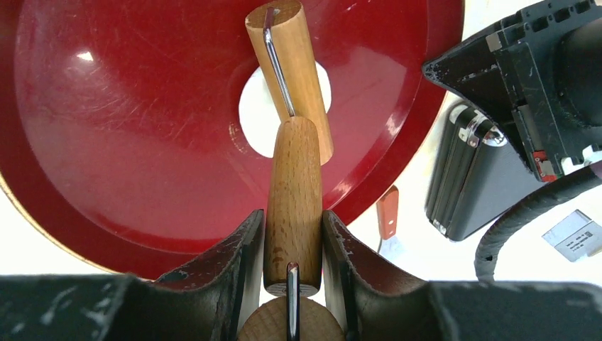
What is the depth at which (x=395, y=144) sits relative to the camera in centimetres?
30.9

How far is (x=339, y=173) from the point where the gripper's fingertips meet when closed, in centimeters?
16.7

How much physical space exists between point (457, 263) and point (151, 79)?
662mm

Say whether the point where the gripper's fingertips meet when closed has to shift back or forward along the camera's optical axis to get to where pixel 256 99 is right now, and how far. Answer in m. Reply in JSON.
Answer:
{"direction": "forward", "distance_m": 0.057}

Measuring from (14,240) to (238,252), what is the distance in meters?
0.188

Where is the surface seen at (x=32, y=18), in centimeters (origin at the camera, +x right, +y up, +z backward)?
(-11.8, 6.7, -13.3)

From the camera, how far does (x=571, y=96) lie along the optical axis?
0.161 m

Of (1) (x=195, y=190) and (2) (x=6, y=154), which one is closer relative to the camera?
(2) (x=6, y=154)

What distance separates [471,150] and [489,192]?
0.241ft

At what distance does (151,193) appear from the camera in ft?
0.709

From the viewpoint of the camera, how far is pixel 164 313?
40 millimetres

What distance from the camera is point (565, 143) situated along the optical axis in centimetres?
16.7

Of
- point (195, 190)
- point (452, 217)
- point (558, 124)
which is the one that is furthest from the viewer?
point (452, 217)

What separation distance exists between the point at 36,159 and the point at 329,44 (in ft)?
0.618

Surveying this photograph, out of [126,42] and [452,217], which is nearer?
[126,42]

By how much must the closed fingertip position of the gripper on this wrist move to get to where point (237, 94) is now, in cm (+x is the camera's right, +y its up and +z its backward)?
(-3.8, 7.1, -5.2)

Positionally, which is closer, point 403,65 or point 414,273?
point 403,65

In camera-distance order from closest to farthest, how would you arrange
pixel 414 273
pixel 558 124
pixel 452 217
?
pixel 558 124 → pixel 452 217 → pixel 414 273

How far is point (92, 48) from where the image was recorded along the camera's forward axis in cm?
14.9

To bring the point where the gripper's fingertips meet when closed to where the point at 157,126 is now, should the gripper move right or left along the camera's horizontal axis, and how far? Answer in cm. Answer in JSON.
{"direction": "left", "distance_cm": 8.5}

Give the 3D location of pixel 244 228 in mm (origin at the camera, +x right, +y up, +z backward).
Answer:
(-21, -21, -113)

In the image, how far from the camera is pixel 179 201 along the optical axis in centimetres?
23.2

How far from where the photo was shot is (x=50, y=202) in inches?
6.88

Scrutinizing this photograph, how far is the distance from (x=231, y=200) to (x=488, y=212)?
339 mm

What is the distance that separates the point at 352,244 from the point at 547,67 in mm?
157

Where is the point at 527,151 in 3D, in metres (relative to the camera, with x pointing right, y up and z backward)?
(0.139, 0.013, -0.187)

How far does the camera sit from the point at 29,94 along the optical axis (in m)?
0.148
